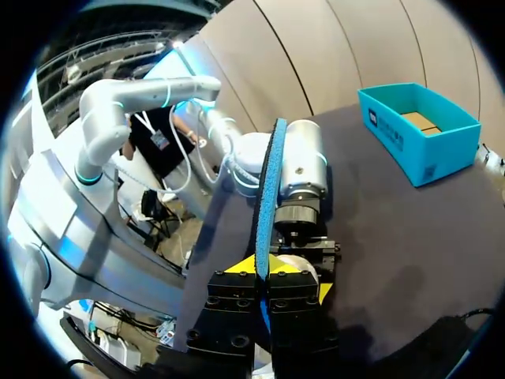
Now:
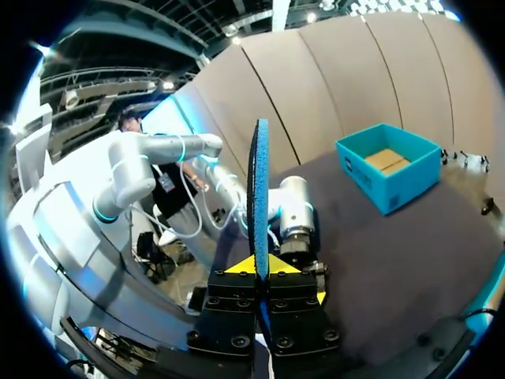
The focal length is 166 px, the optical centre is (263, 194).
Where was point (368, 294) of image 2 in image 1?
[385, 291]
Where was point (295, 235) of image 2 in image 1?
[300, 196]
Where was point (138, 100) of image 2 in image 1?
[146, 62]
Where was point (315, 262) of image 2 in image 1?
[323, 238]
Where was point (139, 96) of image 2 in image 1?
[147, 58]
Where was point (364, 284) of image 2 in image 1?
[382, 277]
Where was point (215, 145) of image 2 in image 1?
[211, 87]
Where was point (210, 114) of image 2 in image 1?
[217, 65]
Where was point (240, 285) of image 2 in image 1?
on the gripper
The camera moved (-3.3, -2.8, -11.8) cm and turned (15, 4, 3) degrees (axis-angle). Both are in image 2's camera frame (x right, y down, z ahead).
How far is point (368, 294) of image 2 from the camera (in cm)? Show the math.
Same point in image 1: (385, 291)
Lens distortion: too large to triangulate
Depth ≈ 27.6 cm
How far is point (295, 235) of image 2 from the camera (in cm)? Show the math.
Same point in image 1: (300, 196)
Lens distortion: small
With the camera's turn undone = (300, 196) rotated by (-15, -4, -3) degrees = (290, 239)
Disparity in x = 290 - 295 = -5 px, too small to triangulate
Depth ≈ 38.8 cm
